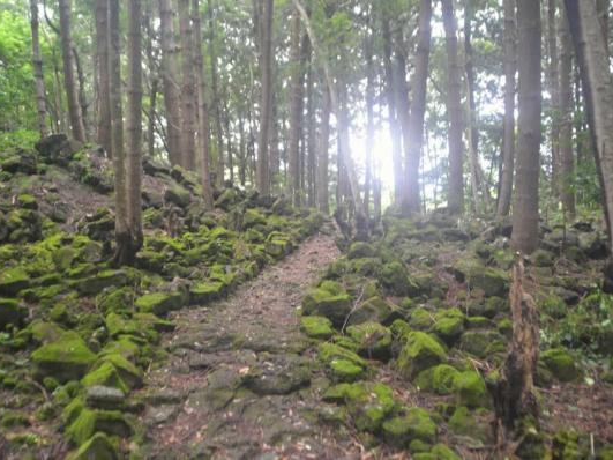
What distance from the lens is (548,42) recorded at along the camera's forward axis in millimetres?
12454

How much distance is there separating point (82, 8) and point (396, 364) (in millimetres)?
15512

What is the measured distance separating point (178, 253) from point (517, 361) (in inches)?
201

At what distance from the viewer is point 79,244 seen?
6156mm

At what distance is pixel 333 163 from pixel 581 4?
1080 inches

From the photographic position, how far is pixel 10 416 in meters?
3.13

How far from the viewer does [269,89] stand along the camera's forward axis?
11.1 meters

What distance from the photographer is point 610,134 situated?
4.63 m

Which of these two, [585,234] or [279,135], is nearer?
[585,234]

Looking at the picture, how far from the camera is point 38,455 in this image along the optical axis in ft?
9.36

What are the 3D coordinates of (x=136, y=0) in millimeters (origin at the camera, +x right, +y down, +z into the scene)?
(-2253, -3040, 5824)

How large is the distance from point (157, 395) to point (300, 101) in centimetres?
1243

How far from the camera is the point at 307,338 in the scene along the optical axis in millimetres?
4760

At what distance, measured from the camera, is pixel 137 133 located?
19.3 feet

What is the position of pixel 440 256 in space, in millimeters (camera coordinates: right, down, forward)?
(2186, 425, 7299)

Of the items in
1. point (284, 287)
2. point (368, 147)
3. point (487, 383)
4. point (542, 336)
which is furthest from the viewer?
point (368, 147)

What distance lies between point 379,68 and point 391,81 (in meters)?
5.31

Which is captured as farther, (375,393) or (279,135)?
(279,135)

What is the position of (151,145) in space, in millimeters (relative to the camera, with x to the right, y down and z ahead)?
(-6583, -3608, 18685)

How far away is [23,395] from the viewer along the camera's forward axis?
3.42m

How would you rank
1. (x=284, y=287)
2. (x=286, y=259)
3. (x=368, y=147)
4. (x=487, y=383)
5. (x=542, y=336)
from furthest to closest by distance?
(x=368, y=147) > (x=286, y=259) > (x=284, y=287) > (x=542, y=336) > (x=487, y=383)

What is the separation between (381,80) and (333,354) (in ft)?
50.3
